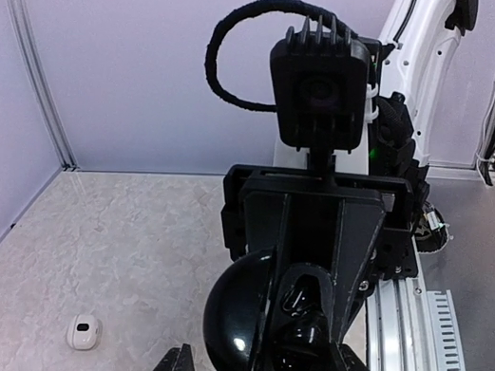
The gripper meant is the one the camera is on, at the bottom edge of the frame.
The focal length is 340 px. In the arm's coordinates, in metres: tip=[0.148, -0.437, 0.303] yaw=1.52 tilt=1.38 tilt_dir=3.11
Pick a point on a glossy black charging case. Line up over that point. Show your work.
Glossy black charging case: pixel (235, 331)
Where the gripper would land: (258, 361)
Gap right in the image ≈ -0.005 m
Gap up in the image ≈ 0.003 m
Image right, in the arm's axes = (cos(yaw), sin(yaw)) = (cos(1.52), sin(1.52)) = (0.051, 0.999)
Image up, in the arm's axes = (-sin(yaw), cos(yaw)) = (-0.999, 0.051)
Move = gap right × image right + gap up × image up = -0.005 × (0.051, 0.999) + 0.003 × (-0.999, 0.051) = (-0.003, -0.005) m
Goal = tip + move = (0.148, -0.437) + (-0.003, -0.005) = (0.145, -0.442) m
Distance to move = √((-0.003)² + (-0.005)²) = 0.006 m
Lined up before moving (within 0.02 m)? 0.006 < 0.02, so yes
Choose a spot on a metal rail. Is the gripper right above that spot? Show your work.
Metal rail: pixel (414, 347)
Where the gripper would land: (258, 361)
Gap right in the image ≈ 0.176 m
Gap up in the image ≈ 0.124 m
Image right, in the arm's axes = (cos(yaw), sin(yaw)) = (cos(1.52), sin(1.52)) = (0.051, 0.999)
Image up, in the arm's axes = (-sin(yaw), cos(yaw)) = (-0.999, 0.051)
Move = gap right × image right + gap up × image up = 0.176 × (0.051, 0.999) + 0.124 × (-0.999, 0.051) = (-0.115, 0.182) m
Goal = tip + move = (0.148, -0.437) + (-0.115, 0.182) = (0.033, -0.255) m
Distance to move = √((-0.115)² + 0.182²) = 0.215 m
Lined up (within 0.02 m)? 0.215 ≥ 0.02, so no
